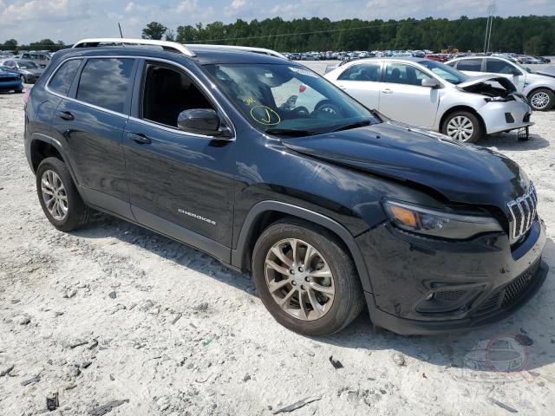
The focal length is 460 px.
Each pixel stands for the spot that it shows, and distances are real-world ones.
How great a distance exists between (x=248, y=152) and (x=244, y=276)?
129cm

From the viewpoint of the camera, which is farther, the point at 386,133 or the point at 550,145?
the point at 550,145

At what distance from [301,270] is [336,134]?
1.00m

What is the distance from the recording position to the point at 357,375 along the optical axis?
2730mm

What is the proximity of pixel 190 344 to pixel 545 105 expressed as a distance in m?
13.7

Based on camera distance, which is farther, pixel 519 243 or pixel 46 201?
pixel 46 201

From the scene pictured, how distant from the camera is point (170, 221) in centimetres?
363

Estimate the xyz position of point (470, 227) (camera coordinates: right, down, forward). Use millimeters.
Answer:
(1050, 106, 2502)

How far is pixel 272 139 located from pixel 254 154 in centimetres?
16

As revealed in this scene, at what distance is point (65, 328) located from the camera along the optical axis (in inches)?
126

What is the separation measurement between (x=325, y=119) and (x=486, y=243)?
157 cm

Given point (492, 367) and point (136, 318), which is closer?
point (492, 367)

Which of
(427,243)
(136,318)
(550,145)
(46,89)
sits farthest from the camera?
(550,145)

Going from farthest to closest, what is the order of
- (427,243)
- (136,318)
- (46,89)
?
(46,89) > (136,318) > (427,243)

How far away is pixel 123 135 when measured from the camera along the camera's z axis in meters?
3.78

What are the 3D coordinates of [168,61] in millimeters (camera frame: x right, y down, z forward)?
(-852, -1144, 3598)

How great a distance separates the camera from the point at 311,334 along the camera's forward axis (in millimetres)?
3008

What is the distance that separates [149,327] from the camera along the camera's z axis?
3.22m

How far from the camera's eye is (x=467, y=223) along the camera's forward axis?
250cm

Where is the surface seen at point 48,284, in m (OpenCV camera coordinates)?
(-1.91, 0.64, 3.83)

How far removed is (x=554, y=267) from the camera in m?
3.92

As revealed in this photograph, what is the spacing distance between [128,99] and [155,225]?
3.54 ft

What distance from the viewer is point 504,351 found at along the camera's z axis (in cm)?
289
